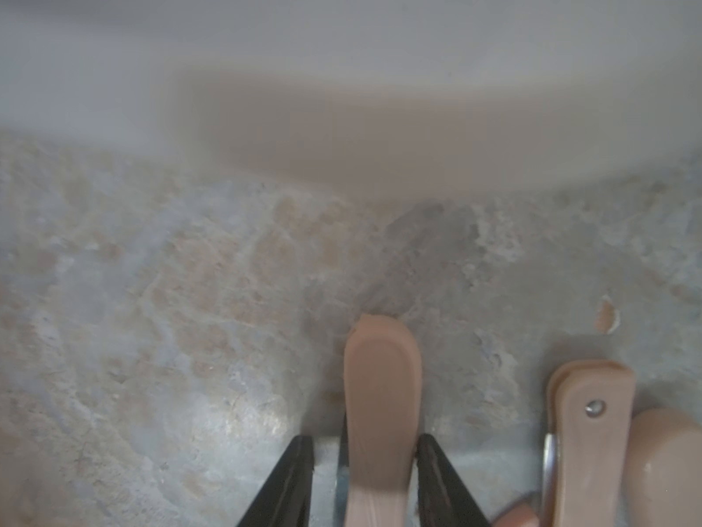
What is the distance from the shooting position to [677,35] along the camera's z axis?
75 mm

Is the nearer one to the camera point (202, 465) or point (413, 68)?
point (413, 68)

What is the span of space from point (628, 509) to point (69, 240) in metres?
0.196

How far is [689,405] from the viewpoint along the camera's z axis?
0.090 m

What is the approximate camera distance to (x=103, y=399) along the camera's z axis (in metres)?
0.099

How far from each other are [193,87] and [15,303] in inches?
3.26

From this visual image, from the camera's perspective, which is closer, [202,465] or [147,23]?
[147,23]

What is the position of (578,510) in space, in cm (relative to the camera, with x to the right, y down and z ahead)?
(7.2, 7.3, 8.8)

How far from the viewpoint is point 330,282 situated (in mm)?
89

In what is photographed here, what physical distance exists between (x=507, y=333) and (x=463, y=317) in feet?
0.049

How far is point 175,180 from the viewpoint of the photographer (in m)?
0.085

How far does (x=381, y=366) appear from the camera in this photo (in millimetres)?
80

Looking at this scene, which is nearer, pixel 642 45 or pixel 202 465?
pixel 642 45

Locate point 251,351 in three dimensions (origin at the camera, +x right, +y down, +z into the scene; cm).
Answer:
(-3.1, 2.6, 9.4)

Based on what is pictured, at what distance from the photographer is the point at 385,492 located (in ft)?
0.280

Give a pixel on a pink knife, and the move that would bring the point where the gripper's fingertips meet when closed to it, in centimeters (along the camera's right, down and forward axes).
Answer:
[381, 401], offset (0.4, -1.8, -1.2)

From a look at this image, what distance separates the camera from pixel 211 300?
9.2 cm

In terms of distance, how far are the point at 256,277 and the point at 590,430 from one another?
0.359 feet
